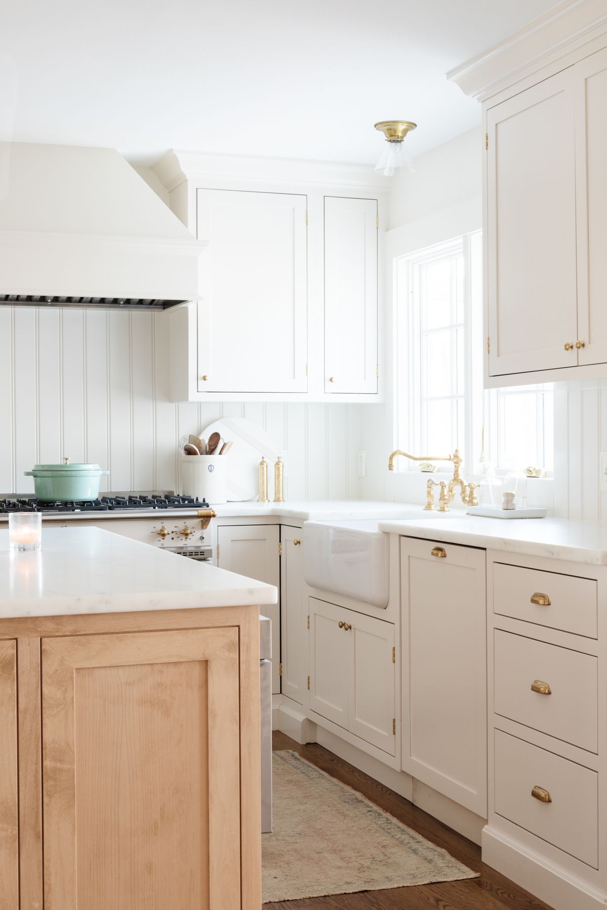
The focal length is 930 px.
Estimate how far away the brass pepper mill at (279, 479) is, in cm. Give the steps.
Edges: (279, 456), (278, 502)
Physical span ≈ 22.4 cm
Span in the image = √((279 - 278)² + (502 - 456)²) = 46 px
Depth = focal length · physical span / span in the image = 930 · 22.4 / 46 = 452.9 cm
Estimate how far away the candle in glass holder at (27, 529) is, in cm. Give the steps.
Edges: (24, 512), (24, 551)
Physical span ≈ 9.2 cm
Span in the image = 551 - 512 = 39 px
Depth = focal length · physical span / span in the image = 930 · 9.2 / 39 = 219.4 cm
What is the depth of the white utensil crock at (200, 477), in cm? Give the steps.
Edges: (209, 455), (209, 504)
Physical span ≈ 22.8 cm
Span in the image = 504 - 455 = 49 px
Depth = focal length · physical span / span in the image = 930 · 22.8 / 49 = 432.7 cm
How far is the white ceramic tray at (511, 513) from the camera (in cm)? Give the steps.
Edges: (466, 511), (546, 514)
Physical span ≈ 27.7 cm
Span in the image = √((546 - 466)² + (514 - 511)²) = 80 px
Depth = focal length · physical span / span in the image = 930 · 27.7 / 80 = 322.0 cm
